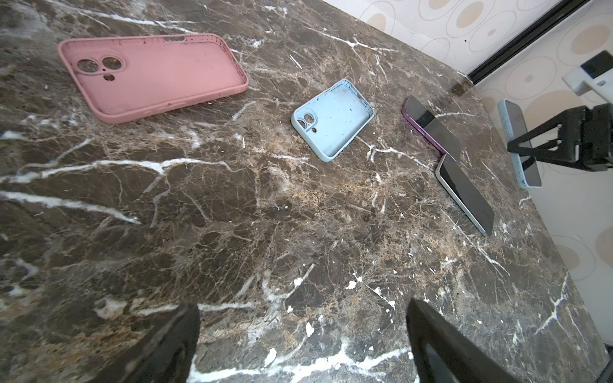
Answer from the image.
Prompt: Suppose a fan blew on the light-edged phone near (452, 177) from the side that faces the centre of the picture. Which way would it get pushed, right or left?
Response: right

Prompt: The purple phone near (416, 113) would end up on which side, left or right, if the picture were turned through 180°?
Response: left

